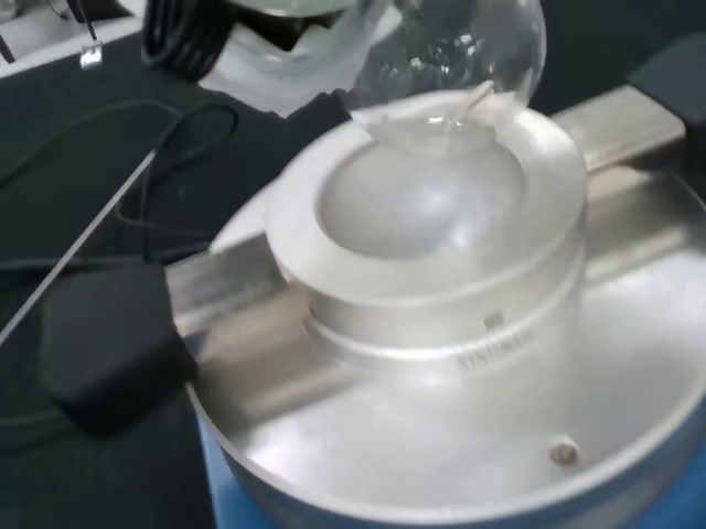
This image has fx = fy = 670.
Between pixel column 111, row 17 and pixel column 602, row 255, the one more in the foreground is pixel column 602, row 255.
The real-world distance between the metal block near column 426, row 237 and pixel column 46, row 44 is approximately 300.5 cm.
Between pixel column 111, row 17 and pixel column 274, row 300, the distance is 300.6 cm.
